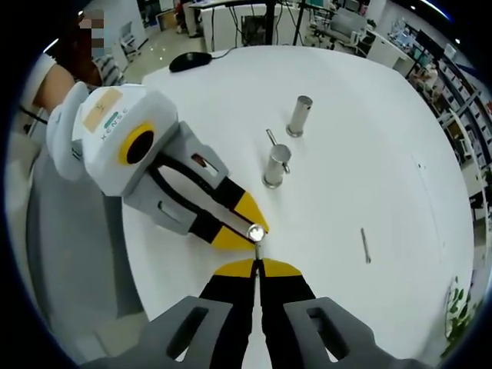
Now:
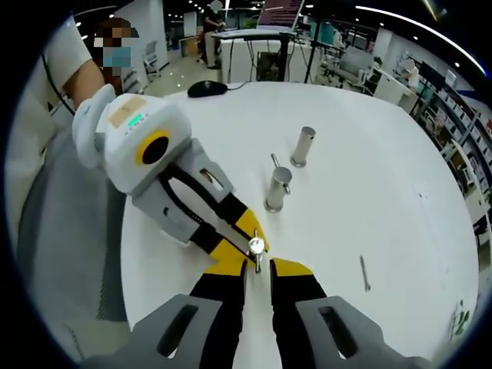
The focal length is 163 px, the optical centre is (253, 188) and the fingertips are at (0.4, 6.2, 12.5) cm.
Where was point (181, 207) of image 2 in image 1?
[176, 199]
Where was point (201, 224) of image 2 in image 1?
[198, 213]
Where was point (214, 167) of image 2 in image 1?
[206, 151]
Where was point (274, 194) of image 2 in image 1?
[273, 172]
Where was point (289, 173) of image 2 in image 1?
[287, 151]
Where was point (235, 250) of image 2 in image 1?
[236, 236]
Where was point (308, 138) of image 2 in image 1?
[305, 108]
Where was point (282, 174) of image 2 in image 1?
[280, 153]
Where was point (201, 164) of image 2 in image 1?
[192, 149]
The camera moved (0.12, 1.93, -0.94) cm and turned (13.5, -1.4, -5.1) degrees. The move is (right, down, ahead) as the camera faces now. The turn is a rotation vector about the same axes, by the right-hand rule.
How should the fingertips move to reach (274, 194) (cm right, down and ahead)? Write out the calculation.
Match in image 1: (273, 172)
Lens distortion: small
Without the rotation = (273, 172) rotated by (-13.5, 1.4, 5.1) degrees = (277, 213)
Parallax in y = 213 - 194 = 19 px
Pixels from centre = 213 - 188 = 25 px
Depth = (focal length * move down - pixels from centre * move ahead) / parallax = (163 * 1.93 - 25 * (-0.94)) / 19 = (314.59 - (-23.5)) / 19 = 338.09 / 19 = 17.8 cm
Right of the camera = (x - centre x) * depth / focal length = (274 - 253) * 17.8 / 163 = 2.3 cm
Down from the camera = (y - centre y) * depth / focal length = (194 - 188) * 17.8 / 163 = 0.7 cm
Offset = (right, down, depth) - fingertips = (2.3, 0.7, 17.8) - (0.4, 6.2, 12.5) = (1.9, -5.5, 5.3) cm
Between the fingers? no
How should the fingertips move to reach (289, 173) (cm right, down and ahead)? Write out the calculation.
Match in image 1: (287, 151)
Lens distortion: small
Without the rotation = (287, 151) rotated by (-13.5, 1.4, 5.1) degrees = (292, 193)
Parallax in y = 193 - 173 = 20 px
Pixels from centre = 193 - 188 = 5 px
Depth = (focal length * move down - pixels from centre * move ahead) / parallax = (163 * 1.93 - 5 * (-0.94)) / 20 = (314.59 - (-4.7)) / 20 = 319.29 / 20 = 16.0 cm
Right of the camera = (x - centre x) * depth / focal length = (289 - 253) * 16.0 / 163 = 3.5 cm
Down from the camera = (y - centre y) * depth / focal length = (173 - 188) * 16.0 / 163 = -1.5 cm
Offset = (right, down, depth) - fingertips = (3.5, -1.5, 16.0) - (0.4, 6.2, 12.5) = (3.1, -7.7, 3.5) cm
Between the fingers? no
